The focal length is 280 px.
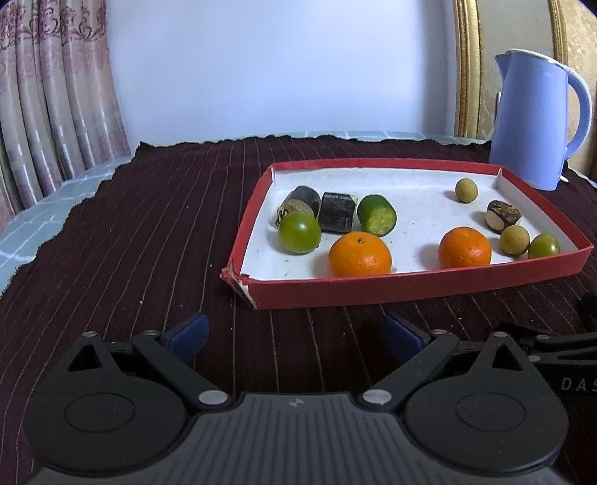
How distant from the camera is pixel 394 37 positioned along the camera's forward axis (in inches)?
24.26

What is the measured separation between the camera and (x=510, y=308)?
0.16 meters

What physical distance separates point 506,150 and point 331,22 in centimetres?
62.7

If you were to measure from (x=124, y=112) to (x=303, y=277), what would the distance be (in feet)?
3.78

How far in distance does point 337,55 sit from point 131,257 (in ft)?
2.61

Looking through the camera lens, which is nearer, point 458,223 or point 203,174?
point 458,223

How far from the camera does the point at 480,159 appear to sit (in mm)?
430

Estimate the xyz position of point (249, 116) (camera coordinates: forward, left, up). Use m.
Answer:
(0.857, 0.156, 0.444)

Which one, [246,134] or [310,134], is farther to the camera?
[246,134]

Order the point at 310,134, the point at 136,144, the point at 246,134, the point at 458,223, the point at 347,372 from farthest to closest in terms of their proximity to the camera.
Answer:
the point at 136,144 > the point at 246,134 > the point at 310,134 > the point at 458,223 > the point at 347,372

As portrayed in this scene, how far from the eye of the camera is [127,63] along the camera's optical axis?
2.511 feet

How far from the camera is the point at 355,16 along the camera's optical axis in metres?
0.60

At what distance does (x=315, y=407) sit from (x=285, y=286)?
10.7 cm

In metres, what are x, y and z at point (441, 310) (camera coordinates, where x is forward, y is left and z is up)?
(0.170, -0.099, -0.042)

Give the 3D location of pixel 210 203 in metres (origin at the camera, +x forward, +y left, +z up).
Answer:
(0.324, 0.104, 0.054)

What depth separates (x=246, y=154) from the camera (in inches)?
19.07

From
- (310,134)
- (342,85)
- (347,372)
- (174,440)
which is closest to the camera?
(174,440)

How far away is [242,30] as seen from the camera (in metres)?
0.68

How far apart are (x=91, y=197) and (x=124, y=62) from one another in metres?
0.81

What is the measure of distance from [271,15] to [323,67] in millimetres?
249

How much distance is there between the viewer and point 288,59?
0.72m

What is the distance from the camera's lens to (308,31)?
2.156 ft
